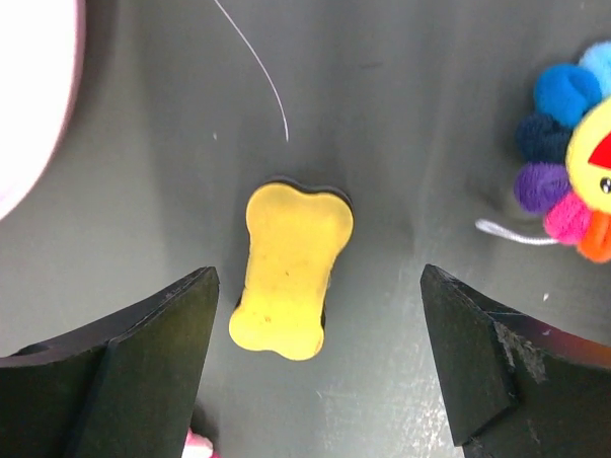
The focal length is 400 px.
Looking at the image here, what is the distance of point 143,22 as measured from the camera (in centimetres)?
13.5

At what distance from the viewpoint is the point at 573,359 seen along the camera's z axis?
0.214 feet

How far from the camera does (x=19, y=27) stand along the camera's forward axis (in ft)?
0.423

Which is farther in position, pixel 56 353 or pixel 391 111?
pixel 391 111

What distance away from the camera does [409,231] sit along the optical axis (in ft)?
0.513

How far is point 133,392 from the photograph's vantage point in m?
0.086

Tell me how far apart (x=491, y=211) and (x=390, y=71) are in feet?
0.214

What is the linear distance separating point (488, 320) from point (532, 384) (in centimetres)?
2.2

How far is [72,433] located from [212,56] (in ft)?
0.386

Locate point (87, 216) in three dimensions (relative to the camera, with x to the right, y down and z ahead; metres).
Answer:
(-0.091, -0.005, 0.166)

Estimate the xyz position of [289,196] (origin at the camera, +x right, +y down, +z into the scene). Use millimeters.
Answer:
(-6, -11, 136)

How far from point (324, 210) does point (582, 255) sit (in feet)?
0.349

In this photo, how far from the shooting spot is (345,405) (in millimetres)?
196

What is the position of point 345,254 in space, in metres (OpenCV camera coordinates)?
(0.016, 0.011, 0.163)

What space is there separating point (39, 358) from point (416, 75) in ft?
0.426

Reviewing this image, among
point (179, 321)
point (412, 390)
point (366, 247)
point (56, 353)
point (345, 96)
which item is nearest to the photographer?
point (56, 353)

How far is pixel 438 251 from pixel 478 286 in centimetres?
2.4

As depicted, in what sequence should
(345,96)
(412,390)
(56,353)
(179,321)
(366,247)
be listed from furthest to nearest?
(412,390)
(366,247)
(345,96)
(179,321)
(56,353)

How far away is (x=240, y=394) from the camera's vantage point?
199 millimetres

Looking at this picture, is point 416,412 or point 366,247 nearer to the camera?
point 366,247

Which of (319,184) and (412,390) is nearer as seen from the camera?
(319,184)

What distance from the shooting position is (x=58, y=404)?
62 millimetres

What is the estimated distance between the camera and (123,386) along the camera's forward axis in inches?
3.19
